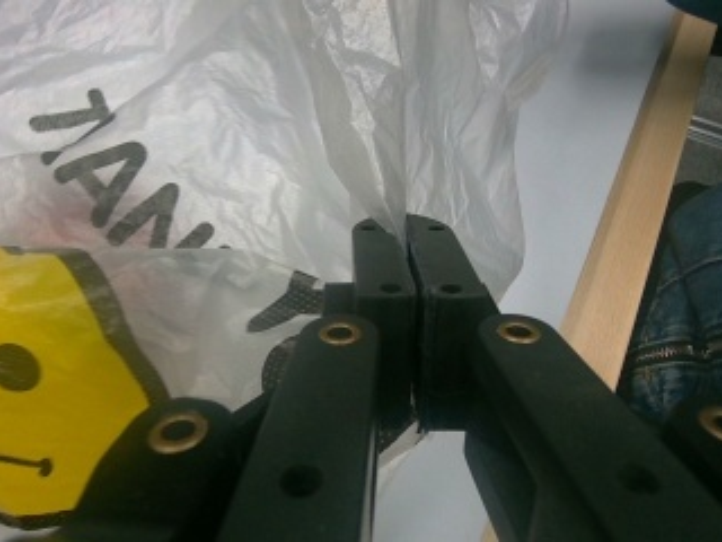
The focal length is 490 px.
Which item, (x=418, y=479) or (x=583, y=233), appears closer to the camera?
(x=418, y=479)

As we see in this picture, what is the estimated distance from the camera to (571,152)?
32.2cm

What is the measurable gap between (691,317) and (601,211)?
0.255 feet

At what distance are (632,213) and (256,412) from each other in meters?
0.307

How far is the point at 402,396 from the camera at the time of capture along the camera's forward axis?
0.089 metres

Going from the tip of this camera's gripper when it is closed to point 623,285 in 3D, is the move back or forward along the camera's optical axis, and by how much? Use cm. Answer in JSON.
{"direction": "forward", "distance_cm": 17.1}

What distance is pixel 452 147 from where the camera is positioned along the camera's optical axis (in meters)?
0.154

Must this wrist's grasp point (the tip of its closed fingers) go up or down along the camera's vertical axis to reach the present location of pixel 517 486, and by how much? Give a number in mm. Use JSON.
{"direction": "down", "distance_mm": 26}

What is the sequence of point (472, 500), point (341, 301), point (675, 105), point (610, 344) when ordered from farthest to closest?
point (675, 105) → point (610, 344) → point (472, 500) → point (341, 301)

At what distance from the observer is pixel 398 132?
0.137 m

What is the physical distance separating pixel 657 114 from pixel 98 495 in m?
0.399

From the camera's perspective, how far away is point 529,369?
0.067 metres

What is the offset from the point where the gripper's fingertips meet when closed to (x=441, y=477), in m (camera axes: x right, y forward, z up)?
(0.025, 0.107, -0.090)

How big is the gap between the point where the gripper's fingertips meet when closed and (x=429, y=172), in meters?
0.052

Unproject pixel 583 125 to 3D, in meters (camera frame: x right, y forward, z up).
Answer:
(0.153, 0.335, 0.100)

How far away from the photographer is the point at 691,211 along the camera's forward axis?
1.034 feet

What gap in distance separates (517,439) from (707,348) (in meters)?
0.253

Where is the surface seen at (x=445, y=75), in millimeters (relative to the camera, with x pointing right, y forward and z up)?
(26, 151, 60)

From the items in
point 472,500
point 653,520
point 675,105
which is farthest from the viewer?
point 675,105

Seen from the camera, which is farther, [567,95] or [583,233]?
[567,95]

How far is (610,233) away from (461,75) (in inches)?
7.51

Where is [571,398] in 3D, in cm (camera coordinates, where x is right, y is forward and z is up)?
(2.6, 6.1, -1.6)

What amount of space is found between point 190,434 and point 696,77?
44.1 centimetres

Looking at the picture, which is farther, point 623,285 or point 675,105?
point 675,105

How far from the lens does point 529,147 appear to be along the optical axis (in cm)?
32.4

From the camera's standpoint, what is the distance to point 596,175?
1.021 ft

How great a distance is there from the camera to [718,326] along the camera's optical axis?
0.827ft
